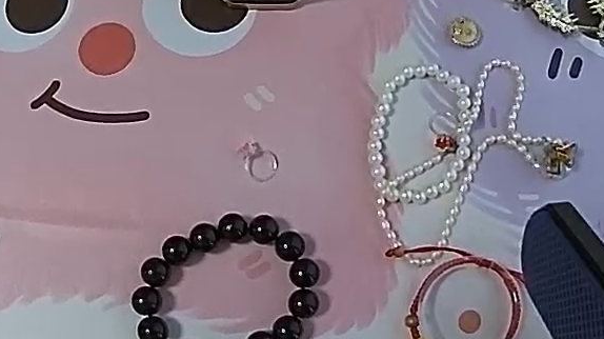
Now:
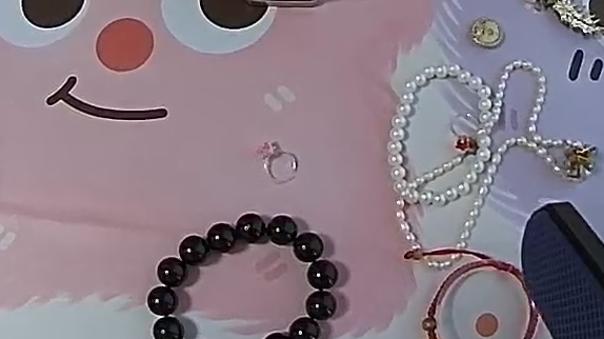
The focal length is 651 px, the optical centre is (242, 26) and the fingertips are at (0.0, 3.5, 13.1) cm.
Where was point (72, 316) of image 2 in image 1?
[57, 316]
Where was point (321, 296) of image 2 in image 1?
[303, 294]
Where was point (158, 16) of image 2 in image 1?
[140, 20]
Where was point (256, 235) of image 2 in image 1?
[238, 234]
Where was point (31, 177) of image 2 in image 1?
[16, 180]
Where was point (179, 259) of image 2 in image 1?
[162, 259]
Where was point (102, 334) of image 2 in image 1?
[87, 333]
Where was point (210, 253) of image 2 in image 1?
[193, 252]
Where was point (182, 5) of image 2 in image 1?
[163, 9]
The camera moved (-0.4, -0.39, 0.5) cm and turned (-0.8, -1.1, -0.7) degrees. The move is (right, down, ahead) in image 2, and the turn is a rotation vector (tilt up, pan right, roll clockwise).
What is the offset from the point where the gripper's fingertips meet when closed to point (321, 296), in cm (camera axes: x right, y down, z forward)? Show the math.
Match in image 1: (303, 294)
Lens distortion: too large to triangulate
Estimated depth ≈ 29.5 cm
Right of the camera ≈ 3.8 cm
Down from the camera ≈ 13.1 cm
From the fingertips = (right, down, depth) - fingertips = (3.8, 13.1, 29.5) - (0.0, 3.5, 13.1) = (3.8, 9.6, 16.4) cm
Would the fingertips close on that exact spot? no
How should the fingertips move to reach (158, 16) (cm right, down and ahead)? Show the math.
Match in image 1: (140, 20)
Lens distortion: small
Corrected for the turn = (140, 20) rotated by (0.8, 1.1, 0.7) degrees = (153, 10)
Shift in y = 10 - 16 = -6 px, too small to triangulate
Estimated depth ≈ 38.1 cm
Right of the camera = (x - centre x) * depth / focal length = (158 - 242) * 38.1 / 651 = -4.9 cm
Down from the camera = (y - centre y) * depth / focal length = (16 - 26) * 38.1 / 651 = -0.6 cm
From the fingertips = (right, down, depth) - fingertips = (-4.9, -0.6, 38.1) - (0.0, 3.5, 13.1) = (-4.9, -4.1, 25.0) cm
Would the fingertips close on that exact spot? no
